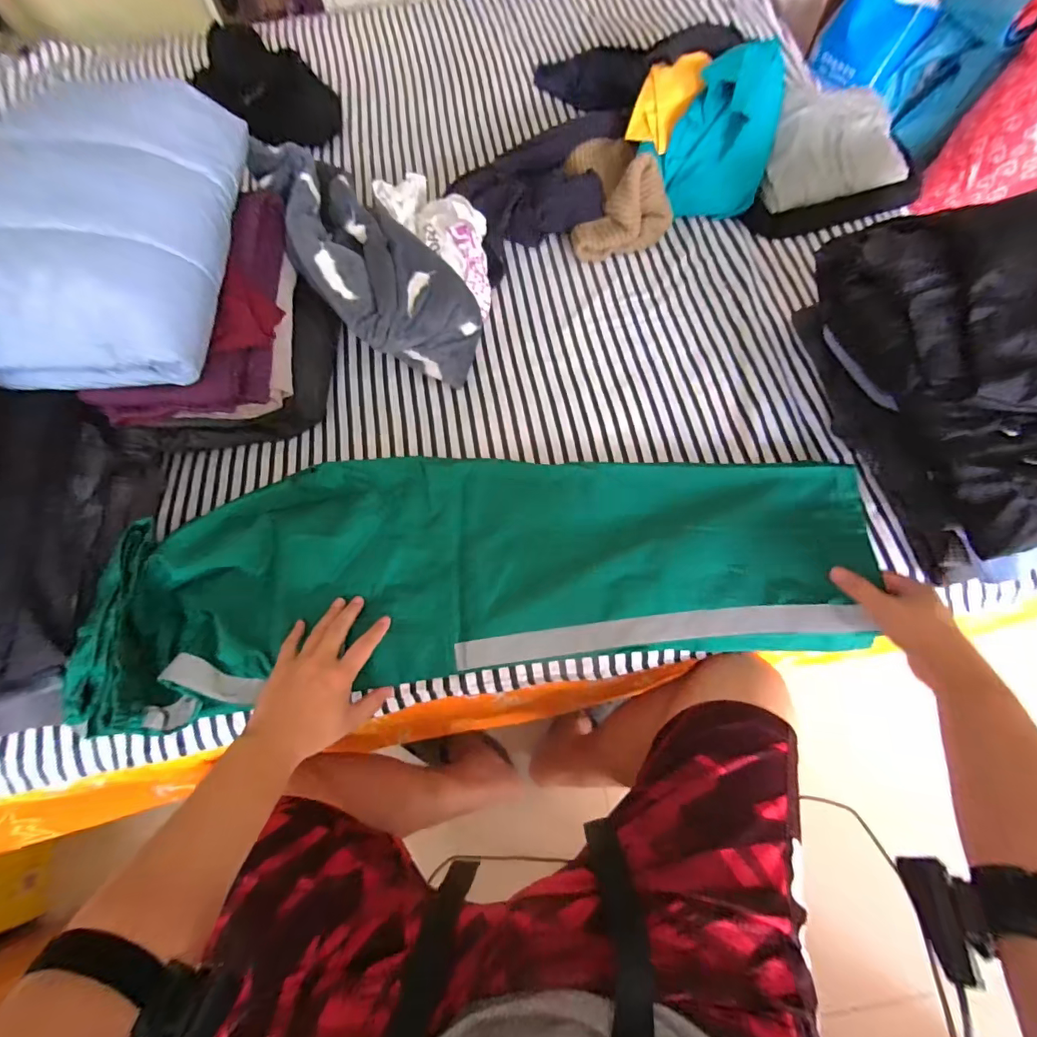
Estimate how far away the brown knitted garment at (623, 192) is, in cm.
76.2
